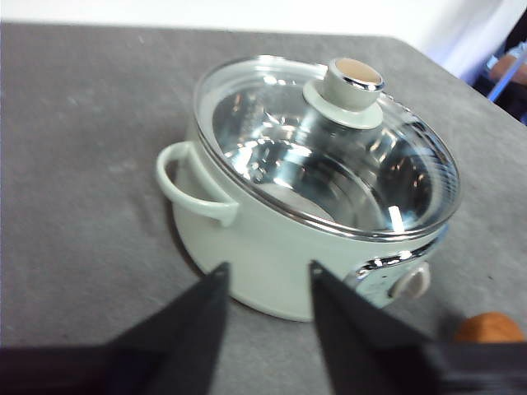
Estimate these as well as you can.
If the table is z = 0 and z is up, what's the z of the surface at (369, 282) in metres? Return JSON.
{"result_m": 0.097}
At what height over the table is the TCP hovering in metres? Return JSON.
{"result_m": 0.197}
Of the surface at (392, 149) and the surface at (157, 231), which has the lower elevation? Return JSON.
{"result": "surface at (157, 231)"}
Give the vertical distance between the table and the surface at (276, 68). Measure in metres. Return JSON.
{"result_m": 0.141}
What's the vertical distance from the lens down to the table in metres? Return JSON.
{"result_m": 0.305}
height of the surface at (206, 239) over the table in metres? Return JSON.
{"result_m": 0.067}
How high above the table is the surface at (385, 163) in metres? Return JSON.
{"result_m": 0.099}
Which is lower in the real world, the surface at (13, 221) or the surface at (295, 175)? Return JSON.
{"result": "surface at (13, 221)"}
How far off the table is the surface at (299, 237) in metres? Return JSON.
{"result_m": 0.123}
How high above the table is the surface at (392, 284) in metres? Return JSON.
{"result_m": 0.088}
